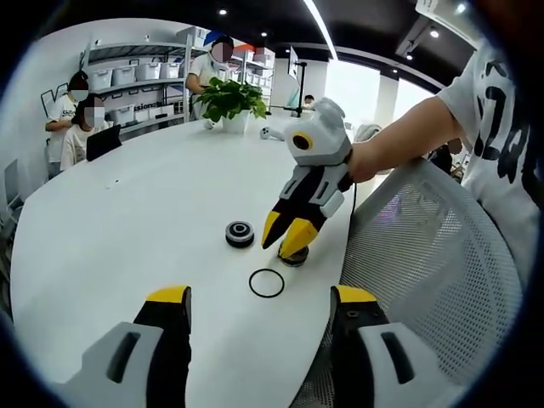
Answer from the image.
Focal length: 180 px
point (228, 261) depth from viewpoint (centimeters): 23
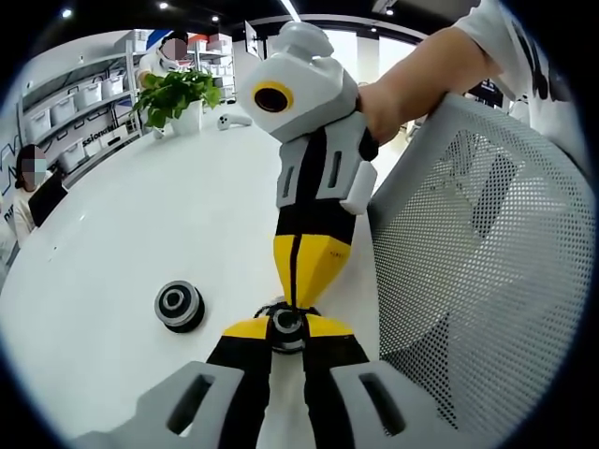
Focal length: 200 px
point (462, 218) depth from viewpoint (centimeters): 13
